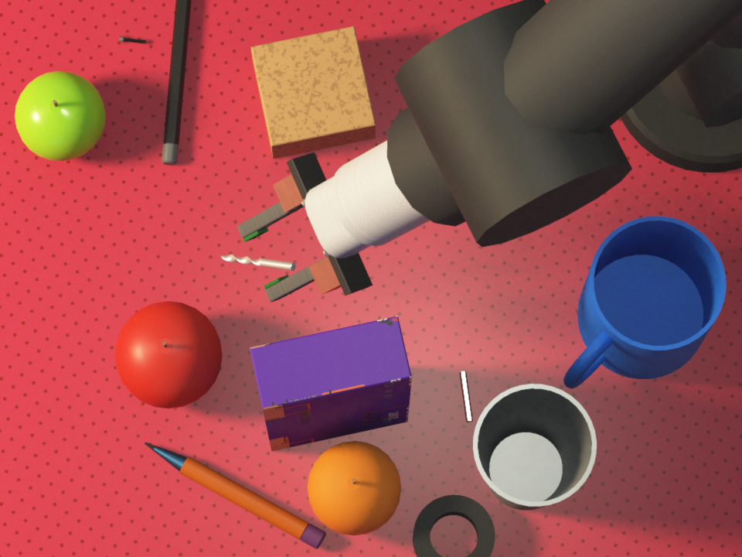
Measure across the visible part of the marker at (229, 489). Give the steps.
Physical size: about 13.6 cm
Endpoints: (144, 442), (322, 541)
Size in the image = sqrt((322 - 144)^2 + (541 - 442)^2) = 204 px
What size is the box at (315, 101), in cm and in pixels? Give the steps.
Physical size: about 7.7 cm
Endpoints: (302, 37), (325, 148)
Size in the image = sqrt((325 - 302)^2 + (148 - 37)^2) = 113 px
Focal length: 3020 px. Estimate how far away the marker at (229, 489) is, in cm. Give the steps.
Distance from the camera = focal length * physical size / size in the image = 3020 * 13.6 / 204 = 201.3 cm
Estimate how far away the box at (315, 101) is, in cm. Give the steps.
Distance from the camera = focal length * physical size / size in the image = 3020 * 7.7 / 113 = 205.8 cm
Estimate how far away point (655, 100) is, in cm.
204.7
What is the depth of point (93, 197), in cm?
206.8
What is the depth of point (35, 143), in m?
2.033
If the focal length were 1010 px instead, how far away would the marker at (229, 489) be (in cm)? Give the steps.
Distance from the camera = focal length * physical size / size in the image = 1010 * 13.6 / 204 = 67.3 cm
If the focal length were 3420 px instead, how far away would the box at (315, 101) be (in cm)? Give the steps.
Distance from the camera = focal length * physical size / size in the image = 3420 * 7.7 / 113 = 233.0 cm
